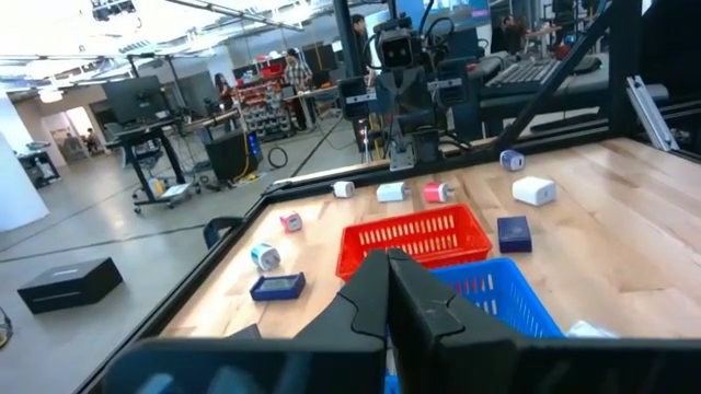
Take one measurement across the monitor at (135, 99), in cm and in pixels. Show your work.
Actual size ≈ 39.5 cm
Edges: (132, 79), (139, 120)
Apparent size = √((139 - 132)² + (120 - 79)²) = 42 px
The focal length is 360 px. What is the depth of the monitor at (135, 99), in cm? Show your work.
Distance = focal length × actual size / apparent size = 360 × 39.5 / 42 = 338.6 cm
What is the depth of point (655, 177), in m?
0.492
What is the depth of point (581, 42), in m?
0.631
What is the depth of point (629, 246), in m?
0.373
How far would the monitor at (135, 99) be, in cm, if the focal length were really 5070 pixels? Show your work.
Distance = focal length × actual size / apparent size = 5070 × 39.5 / 42 = 4768.2 cm
